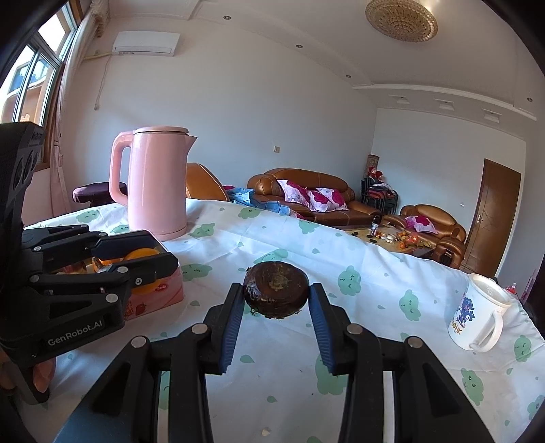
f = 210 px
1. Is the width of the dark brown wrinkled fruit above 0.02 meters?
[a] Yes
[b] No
a
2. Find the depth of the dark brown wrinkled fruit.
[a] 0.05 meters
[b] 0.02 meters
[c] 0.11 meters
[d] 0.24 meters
c
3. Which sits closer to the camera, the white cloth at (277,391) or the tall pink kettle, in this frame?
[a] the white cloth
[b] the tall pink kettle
a
